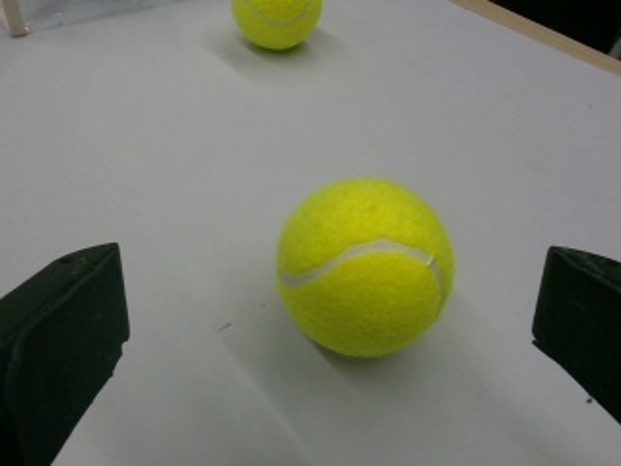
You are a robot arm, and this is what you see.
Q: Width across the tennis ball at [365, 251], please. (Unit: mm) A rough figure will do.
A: 60 millimetres
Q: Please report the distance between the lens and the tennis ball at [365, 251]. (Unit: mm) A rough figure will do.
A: 131 millimetres
